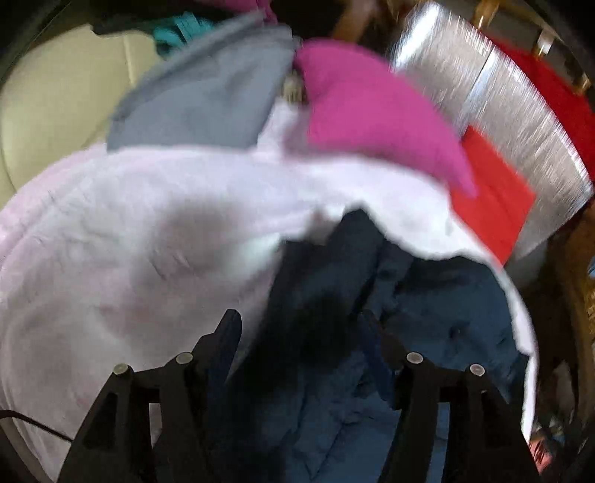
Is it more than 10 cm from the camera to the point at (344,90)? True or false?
true
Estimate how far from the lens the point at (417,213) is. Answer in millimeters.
Around 397 mm.
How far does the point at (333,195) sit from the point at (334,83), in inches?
Close to 7.1 in.
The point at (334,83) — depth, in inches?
It's roughly 10.4 in from the lens.
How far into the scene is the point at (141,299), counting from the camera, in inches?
Looks like 6.3 in.
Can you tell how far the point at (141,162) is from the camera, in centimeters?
Estimated at 24.5 cm.
